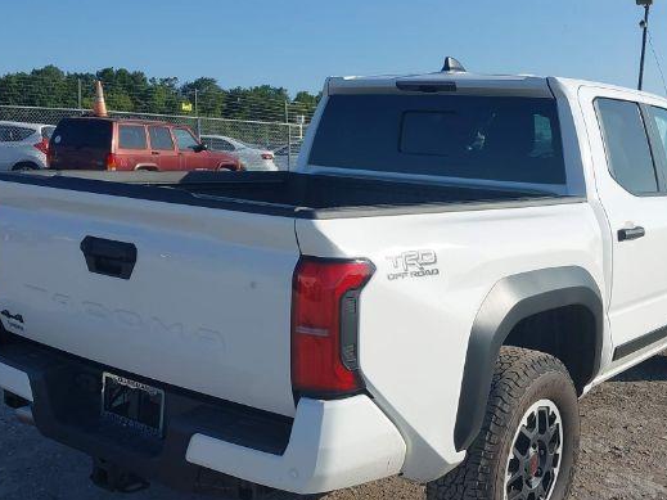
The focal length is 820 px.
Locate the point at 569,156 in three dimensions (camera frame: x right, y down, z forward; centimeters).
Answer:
(110, -44, 379)

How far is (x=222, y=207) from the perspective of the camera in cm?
257

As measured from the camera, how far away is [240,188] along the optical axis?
4689 mm

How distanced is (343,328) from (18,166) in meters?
16.6

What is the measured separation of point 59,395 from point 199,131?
2094 cm

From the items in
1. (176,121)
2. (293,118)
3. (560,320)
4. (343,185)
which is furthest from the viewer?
(293,118)

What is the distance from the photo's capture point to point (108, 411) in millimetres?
3077

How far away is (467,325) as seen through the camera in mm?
2773

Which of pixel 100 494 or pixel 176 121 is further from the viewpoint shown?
pixel 176 121

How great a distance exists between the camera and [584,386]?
373 centimetres

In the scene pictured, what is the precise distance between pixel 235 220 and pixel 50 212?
102cm

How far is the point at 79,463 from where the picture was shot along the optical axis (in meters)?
4.18

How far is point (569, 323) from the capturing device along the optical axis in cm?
363

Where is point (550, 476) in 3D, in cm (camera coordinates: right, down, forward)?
(90, 93, 332)

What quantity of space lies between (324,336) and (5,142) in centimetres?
1686

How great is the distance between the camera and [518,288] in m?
3.00

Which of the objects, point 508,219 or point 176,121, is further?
point 176,121

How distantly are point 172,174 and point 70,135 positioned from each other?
1200cm

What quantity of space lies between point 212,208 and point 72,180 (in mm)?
800

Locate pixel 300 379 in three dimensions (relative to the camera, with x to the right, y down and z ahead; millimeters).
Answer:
(-98, 385, 2435)

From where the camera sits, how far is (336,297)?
2.39 metres

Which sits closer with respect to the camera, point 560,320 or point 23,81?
point 560,320

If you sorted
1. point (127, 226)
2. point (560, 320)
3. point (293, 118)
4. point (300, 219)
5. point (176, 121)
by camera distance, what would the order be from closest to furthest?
point (300, 219), point (127, 226), point (560, 320), point (176, 121), point (293, 118)
